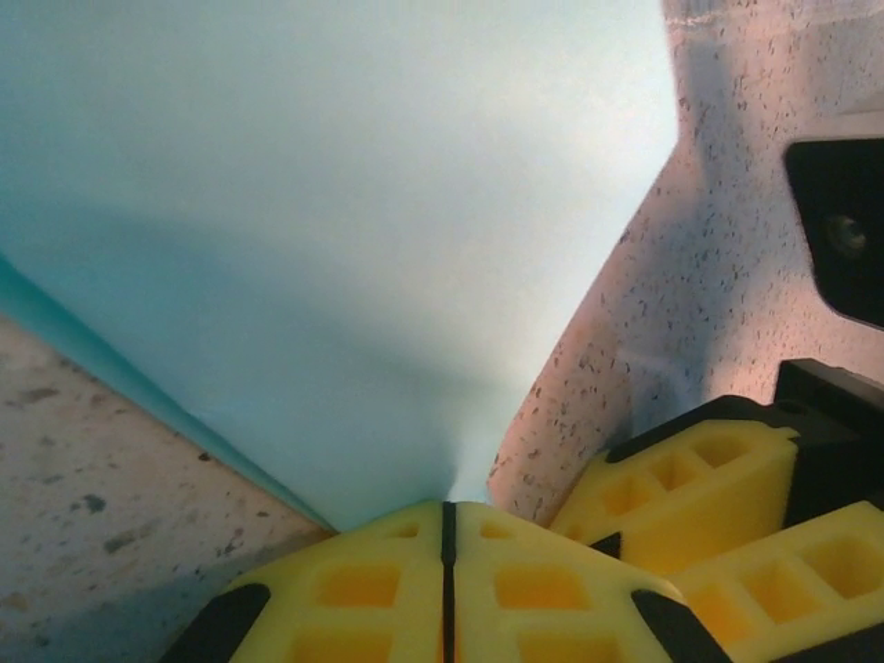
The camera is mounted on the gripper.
the light blue paper near 346,235 fingertip range: 53 millimeters
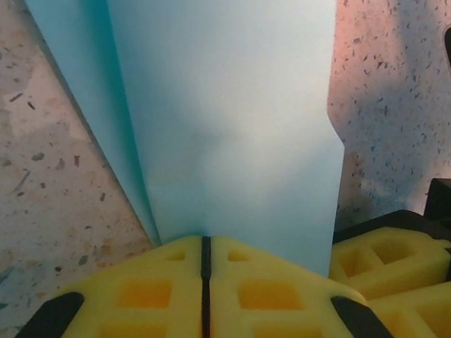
the folded light blue paper near 220,64 fingertip range: 48 millimeters
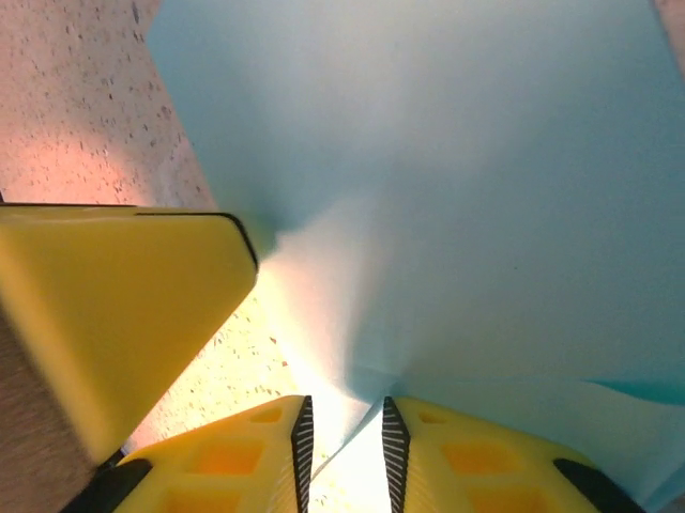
the paper near 460,160 fingertip range: 60 millimeters
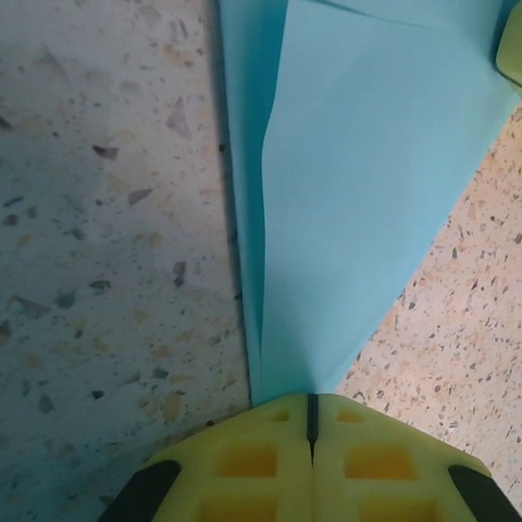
the paper near 362,196 fingertip range: 49 millimeters
